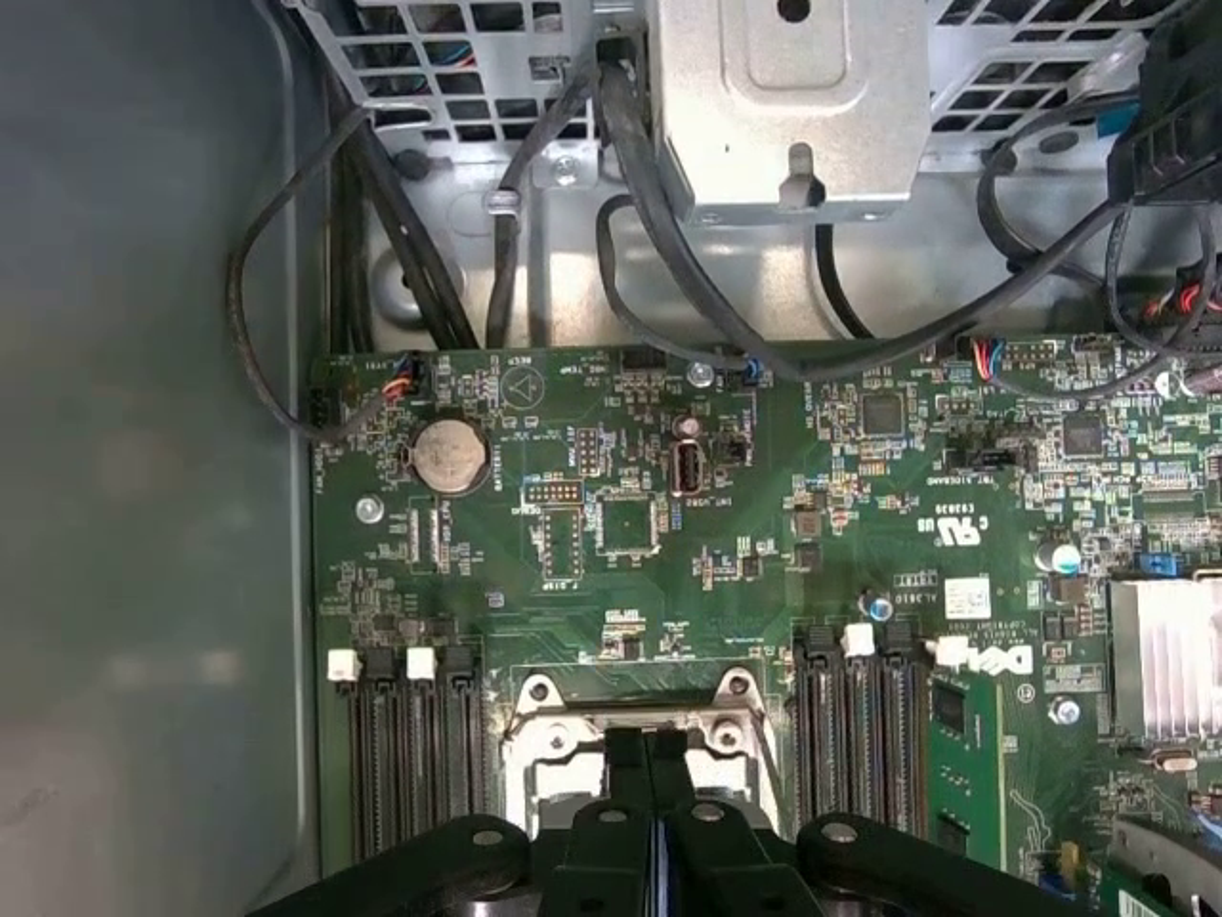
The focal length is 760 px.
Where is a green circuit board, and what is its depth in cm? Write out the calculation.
Position in the image: (659, 520)
Endpoints: (316, 607), (1108, 617)
Apparent span = sqrt((1108 - 316)**2 + (617 - 607)**2) = 792 px
True span ~ 22.5 cm
Depth = focal length * true span / apparent span = 760 * 22.5 / 792 = 21.6 cm
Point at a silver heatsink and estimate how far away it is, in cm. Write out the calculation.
Position in the image: (1165, 619)
Endpoints: (1165, 581), (1165, 738)
Apparent span = 738 - 581 = 157 px
True span ~ 4.2 cm
Depth = focal length * true span / apparent span = 760 * 4.2 / 157 = 20.3 cm
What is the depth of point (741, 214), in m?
0.140
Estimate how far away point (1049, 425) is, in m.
0.216
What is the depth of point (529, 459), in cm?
21.4
